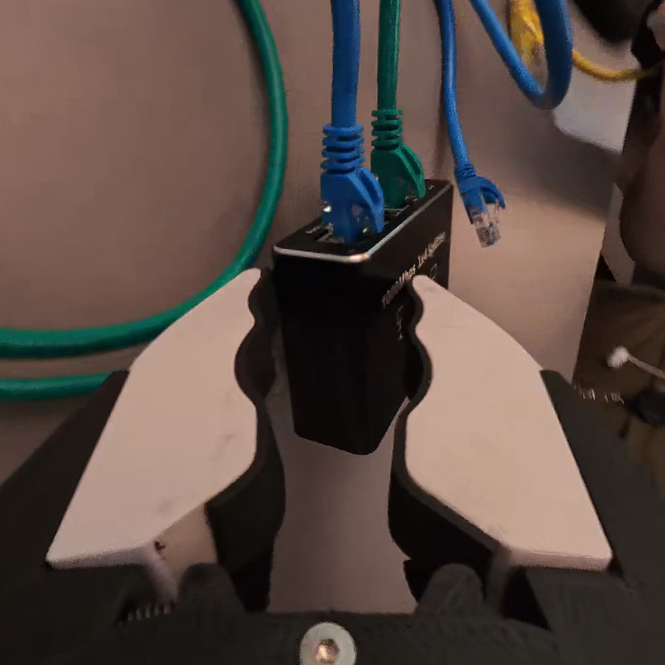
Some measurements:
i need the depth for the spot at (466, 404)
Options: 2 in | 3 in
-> 3 in
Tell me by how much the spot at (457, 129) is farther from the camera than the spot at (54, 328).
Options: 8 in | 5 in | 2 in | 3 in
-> 3 in
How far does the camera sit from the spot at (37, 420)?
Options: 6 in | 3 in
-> 6 in
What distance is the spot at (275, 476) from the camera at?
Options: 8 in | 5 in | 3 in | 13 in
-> 3 in
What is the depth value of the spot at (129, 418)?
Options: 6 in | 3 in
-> 3 in
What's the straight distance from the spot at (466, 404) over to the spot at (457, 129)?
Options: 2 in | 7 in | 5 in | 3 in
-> 7 in
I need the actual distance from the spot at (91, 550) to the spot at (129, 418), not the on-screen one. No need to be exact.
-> 1 in.
